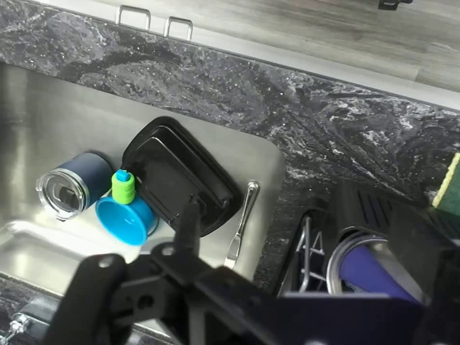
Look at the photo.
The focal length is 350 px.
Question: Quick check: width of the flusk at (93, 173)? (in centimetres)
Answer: It's about 8 centimetres across.

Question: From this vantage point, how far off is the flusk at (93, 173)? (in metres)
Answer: It's 0.61 metres away.

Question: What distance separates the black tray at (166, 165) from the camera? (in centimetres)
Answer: About 57 centimetres.

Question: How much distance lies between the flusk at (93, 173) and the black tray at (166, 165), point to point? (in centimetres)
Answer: I get 14 centimetres.

